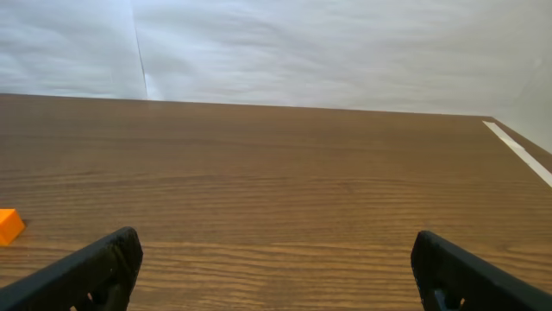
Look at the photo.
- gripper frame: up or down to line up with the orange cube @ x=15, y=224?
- down
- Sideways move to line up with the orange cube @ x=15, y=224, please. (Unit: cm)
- left 27.5 cm
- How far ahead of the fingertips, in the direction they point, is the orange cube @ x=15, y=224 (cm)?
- ~14.8 cm
